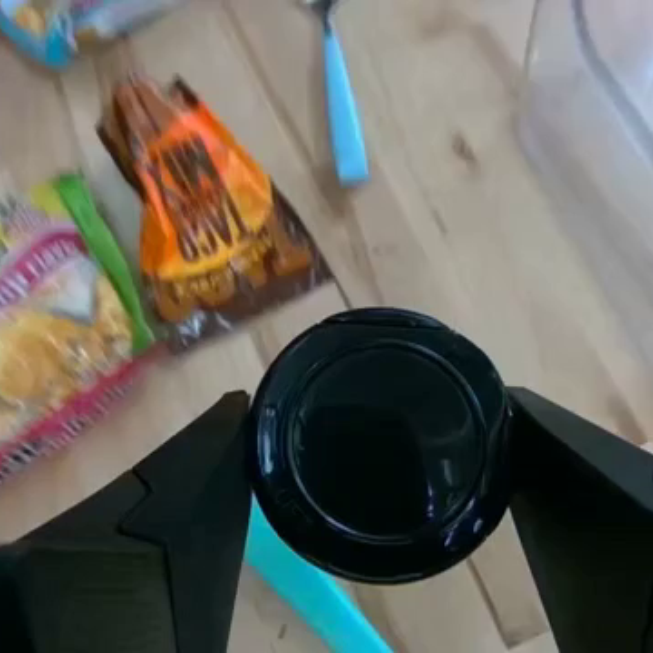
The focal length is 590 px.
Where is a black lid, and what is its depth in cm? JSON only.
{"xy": [378, 409], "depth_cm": 9.4}
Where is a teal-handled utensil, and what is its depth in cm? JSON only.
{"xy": [349, 151], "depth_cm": 27.9}
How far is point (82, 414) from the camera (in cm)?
23.0
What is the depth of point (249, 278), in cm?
26.6
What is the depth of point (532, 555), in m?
0.10
